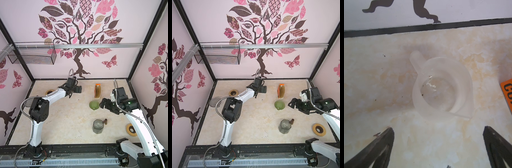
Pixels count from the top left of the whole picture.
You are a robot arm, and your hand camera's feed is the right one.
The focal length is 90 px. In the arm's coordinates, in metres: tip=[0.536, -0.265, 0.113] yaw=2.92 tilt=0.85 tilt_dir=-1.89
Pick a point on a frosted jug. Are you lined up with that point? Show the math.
Frosted jug: at (442, 87)
Where the gripper would land if lowered vertically: (431, 127)
Offset right in the picture: about 0.022 m
Offset up in the picture: about 0.078 m
Picture right, in the arm's axes = (cos(yaw), sin(yaw)) = (cos(2.92), sin(2.92)) = (-0.976, 0.220)
Picture up, in the arm's axes = (-sin(yaw), cos(yaw)) = (-0.220, -0.976)
Move = offset right * picture right + offset up * picture up = 0.022 * (-0.976, 0.220) + 0.078 * (-0.220, -0.976) = (-0.039, -0.071) m
New position = tip + move = (0.536, -0.265) + (-0.039, -0.071) = (0.497, -0.336) m
Distance to move = sqrt((-0.039)^2 + (-0.071)^2) = 0.081 m
Lined up (within 0.02 m)? 0.081 >= 0.02, so no
